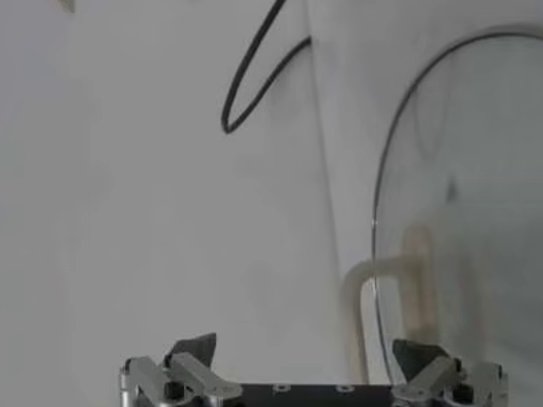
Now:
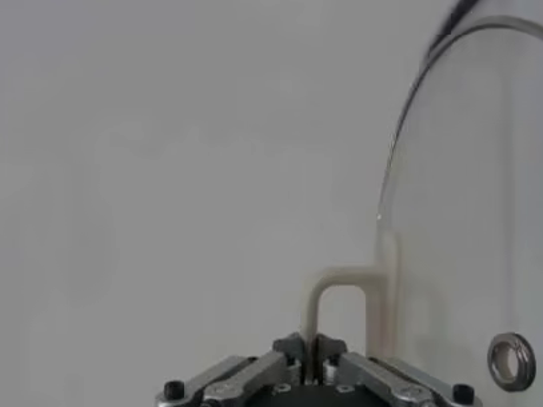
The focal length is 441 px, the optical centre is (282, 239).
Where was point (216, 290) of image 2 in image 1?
[39, 366]
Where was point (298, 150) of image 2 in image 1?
[113, 218]
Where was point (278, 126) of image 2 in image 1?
[91, 196]
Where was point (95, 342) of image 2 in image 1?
out of view
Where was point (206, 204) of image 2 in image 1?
[21, 280]
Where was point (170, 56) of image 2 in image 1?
out of view
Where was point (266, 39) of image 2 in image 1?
[72, 113]
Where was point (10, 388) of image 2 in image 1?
out of view
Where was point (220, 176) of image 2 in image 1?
[35, 250]
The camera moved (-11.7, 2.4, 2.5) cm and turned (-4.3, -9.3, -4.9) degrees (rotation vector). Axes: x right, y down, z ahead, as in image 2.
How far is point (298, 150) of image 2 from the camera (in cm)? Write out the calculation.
Same point in image 1: (113, 218)
Lens distortion: small
Without the rotation = (113, 218) rotated by (4.3, 9.3, 4.9) degrees = (194, 176)
Disparity in x = 194 - 298 = -104 px
Pixels from centre = 194 - 282 = -88 px
Depth = (focal length × move right - pixels from centre × move ahead) / disparity = (441 × (-11.7) - (-88) × 2.5) / (-104) = (-5159.7 - (-220)) / (-104) = -4939.7 / (-104) = 47.5 cm
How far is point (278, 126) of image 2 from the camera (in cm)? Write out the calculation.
Same point in image 1: (91, 196)
Lens distortion: small
Without the rotation = (91, 196) rotated by (4.3, 9.3, 4.9) degrees = (175, 153)
Disparity in x = 175 - 278 = -103 px
Pixels from centre = 175 - 282 = -107 px
Depth = (focal length × move right - pixels from centre × move ahead) / disparity = (441 × (-11.7) - (-107) × 2.5) / (-103) = (-5159.7 - (-267.5)) / (-103) = -4892.2 / (-103) = 47.5 cm
